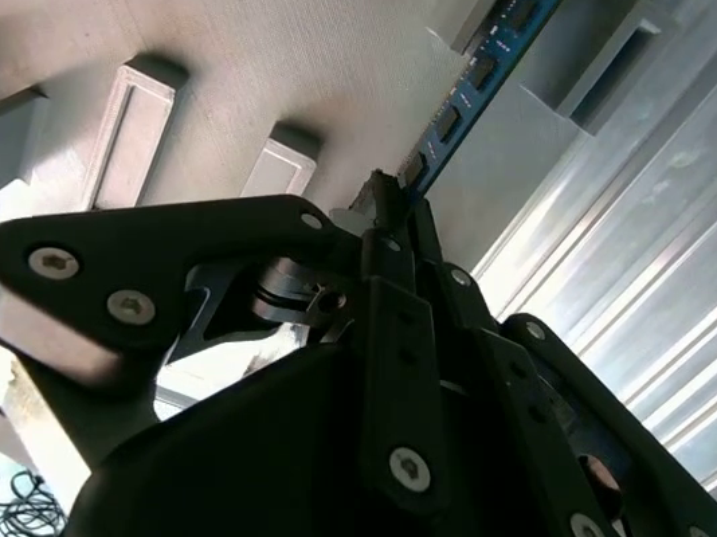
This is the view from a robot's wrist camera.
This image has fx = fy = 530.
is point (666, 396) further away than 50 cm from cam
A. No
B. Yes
A.
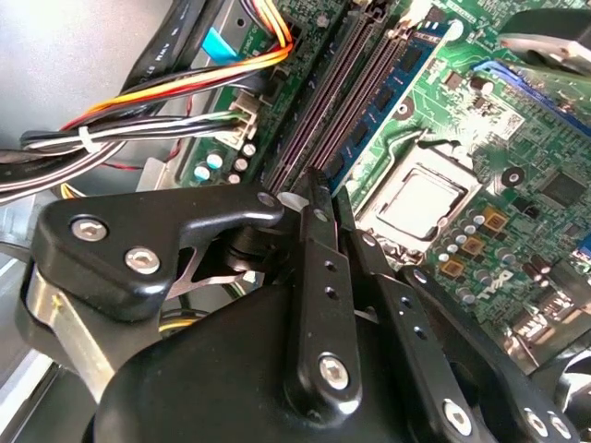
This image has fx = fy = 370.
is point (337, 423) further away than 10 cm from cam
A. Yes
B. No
B.
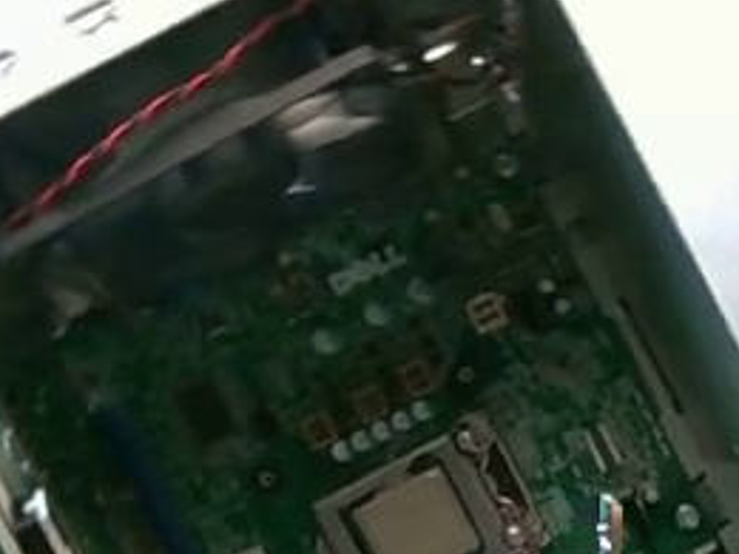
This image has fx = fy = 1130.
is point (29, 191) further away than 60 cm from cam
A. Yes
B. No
B.
